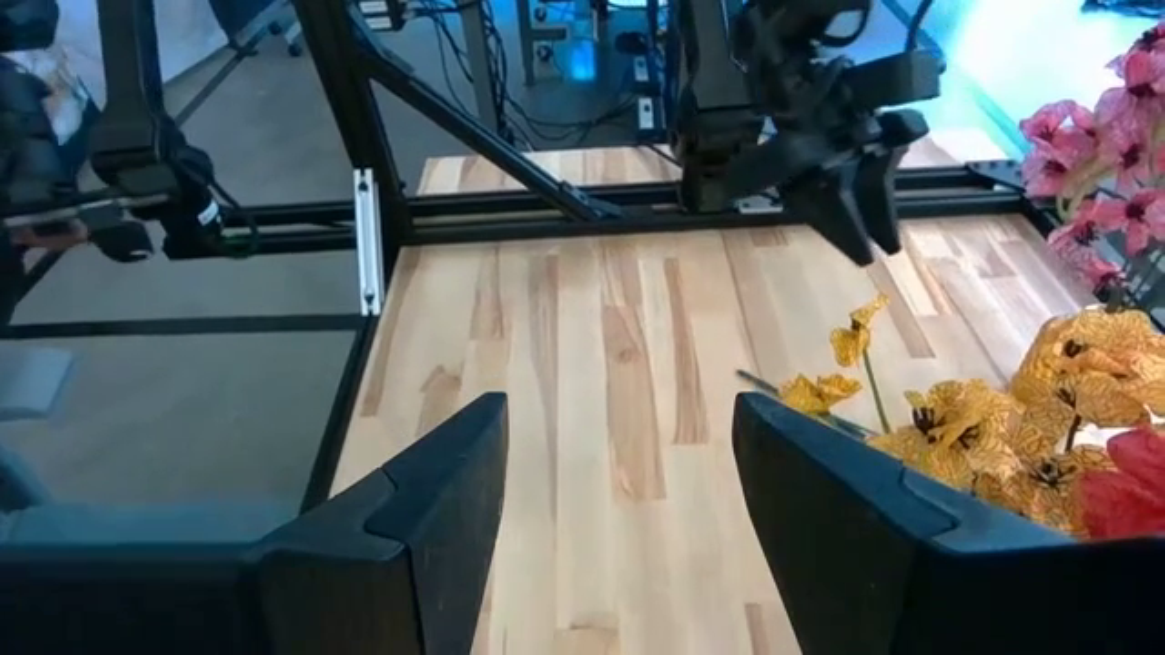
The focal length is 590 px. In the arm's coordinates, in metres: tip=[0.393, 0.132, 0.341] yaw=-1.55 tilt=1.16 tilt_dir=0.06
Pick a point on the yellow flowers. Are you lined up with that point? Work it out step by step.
Yellow flowers: pixel (994, 428)
Where the gripper would land if lowered straight down: below the image
Gap right in the image ≈ 0.108 m
Gap up in the image ≈ 0.039 m
Image right, in the arm's axes = (cos(yaw), sin(yaw)) = (cos(-1.55), sin(-1.55)) = (0.021, -1.000)
Image up, in the arm's axes = (-sin(yaw), cos(yaw)) = (1.000, 0.021)
Move = gap right × image right + gap up × image up = 0.108 × (0.021, -1.000) + 0.039 × (1.000, 0.021) = (0.041, -0.107) m
Goal = tip + move = (0.393, 0.132) + (0.041, -0.107) = (0.434, 0.025) m
Distance to move = √(0.041² + (-0.107)²) = 0.115 m
Lined up (within 0.02 m)? 0.115 ≥ 0.02, so no
